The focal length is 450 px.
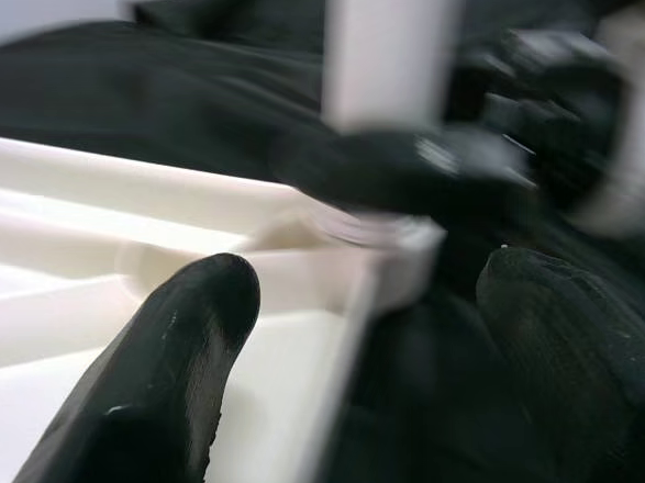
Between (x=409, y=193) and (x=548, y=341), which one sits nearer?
(x=548, y=341)

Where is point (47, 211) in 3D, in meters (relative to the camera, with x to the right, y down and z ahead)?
(-0.133, -0.015, 0.218)

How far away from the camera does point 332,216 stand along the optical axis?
17.0cm

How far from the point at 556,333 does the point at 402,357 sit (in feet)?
0.389

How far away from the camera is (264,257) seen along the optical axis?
0.176m

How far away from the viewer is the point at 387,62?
0.144 metres

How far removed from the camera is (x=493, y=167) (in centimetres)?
12.4

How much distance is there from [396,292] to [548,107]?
91mm

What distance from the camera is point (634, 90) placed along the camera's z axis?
0.418 ft

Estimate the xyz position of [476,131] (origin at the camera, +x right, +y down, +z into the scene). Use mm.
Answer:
(46, -33, 134)

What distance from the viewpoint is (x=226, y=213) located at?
205mm

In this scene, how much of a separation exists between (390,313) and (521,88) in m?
0.107

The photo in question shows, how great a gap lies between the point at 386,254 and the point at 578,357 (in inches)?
4.37

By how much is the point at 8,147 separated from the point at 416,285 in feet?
0.707

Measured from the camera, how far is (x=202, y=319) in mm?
72

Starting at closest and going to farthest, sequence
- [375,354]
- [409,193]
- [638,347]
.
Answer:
1. [638,347]
2. [409,193]
3. [375,354]

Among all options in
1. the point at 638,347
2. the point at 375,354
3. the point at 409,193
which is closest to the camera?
the point at 638,347

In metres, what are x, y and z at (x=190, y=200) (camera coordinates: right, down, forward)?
(-0.061, -0.019, 0.208)

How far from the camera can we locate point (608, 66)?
0.425 ft

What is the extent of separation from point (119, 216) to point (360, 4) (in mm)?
146

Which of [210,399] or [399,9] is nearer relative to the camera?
[210,399]

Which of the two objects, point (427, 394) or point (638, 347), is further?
point (427, 394)

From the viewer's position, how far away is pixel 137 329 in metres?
0.065
